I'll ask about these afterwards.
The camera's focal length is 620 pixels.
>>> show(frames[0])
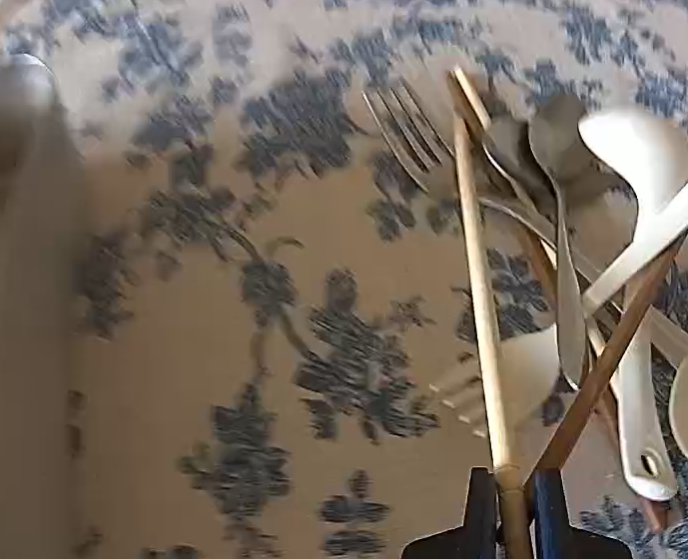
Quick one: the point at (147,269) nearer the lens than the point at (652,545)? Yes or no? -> No
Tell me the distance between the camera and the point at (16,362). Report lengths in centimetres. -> Approx. 14.1 cm
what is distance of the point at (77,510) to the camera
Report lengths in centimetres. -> Approx. 15.9 cm
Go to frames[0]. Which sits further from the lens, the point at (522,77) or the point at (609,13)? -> The point at (609,13)
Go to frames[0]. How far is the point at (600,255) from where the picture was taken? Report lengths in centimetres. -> Approx. 20.9 cm
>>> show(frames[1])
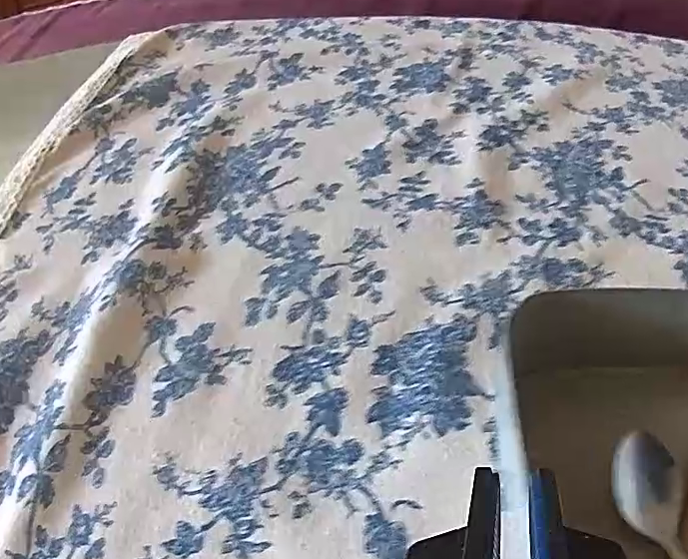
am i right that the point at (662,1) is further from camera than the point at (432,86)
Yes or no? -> Yes
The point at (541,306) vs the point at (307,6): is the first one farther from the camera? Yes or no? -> No
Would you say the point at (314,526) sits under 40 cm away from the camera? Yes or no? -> Yes
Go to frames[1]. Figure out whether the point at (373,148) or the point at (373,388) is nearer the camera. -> The point at (373,388)
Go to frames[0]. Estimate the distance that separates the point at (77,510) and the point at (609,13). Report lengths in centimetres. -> Approx. 35.9 cm
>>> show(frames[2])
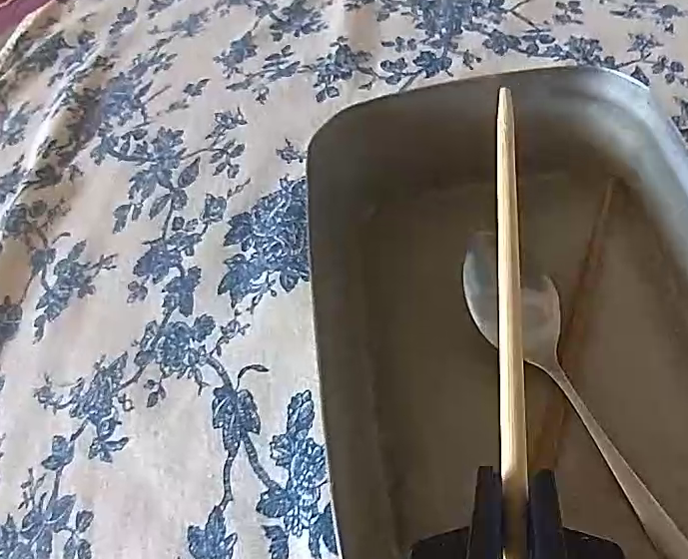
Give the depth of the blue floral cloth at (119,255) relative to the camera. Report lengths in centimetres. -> Approx. 28.5 cm
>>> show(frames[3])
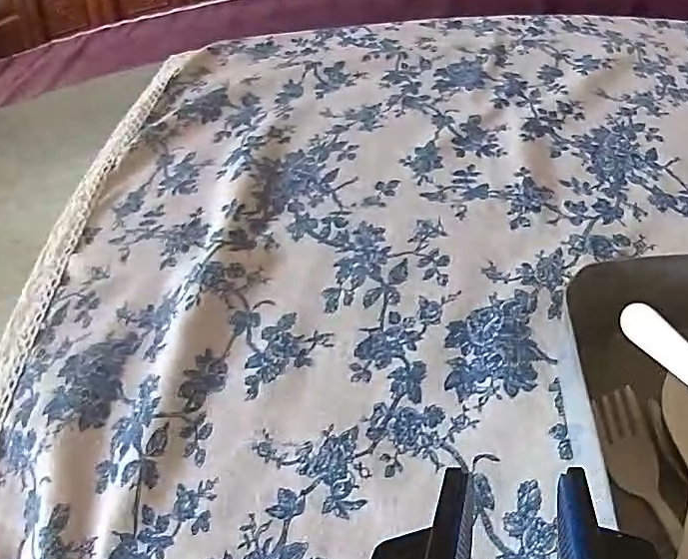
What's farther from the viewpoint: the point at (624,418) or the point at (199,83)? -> The point at (199,83)
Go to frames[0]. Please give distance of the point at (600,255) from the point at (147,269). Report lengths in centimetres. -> Approx. 16.1 cm
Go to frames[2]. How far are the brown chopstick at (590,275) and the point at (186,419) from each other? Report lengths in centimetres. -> Approx. 15.8 cm
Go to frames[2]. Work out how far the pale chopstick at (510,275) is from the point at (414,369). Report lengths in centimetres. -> Approx. 6.5 cm
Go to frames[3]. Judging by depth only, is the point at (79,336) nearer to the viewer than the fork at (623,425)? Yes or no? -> No
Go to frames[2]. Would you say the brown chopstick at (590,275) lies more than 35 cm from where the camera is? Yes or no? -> No
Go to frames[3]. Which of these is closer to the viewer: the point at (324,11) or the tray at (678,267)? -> The tray at (678,267)
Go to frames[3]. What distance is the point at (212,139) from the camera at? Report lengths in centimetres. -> Approx. 51.3 cm
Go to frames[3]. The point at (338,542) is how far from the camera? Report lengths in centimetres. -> Approx. 24.7 cm
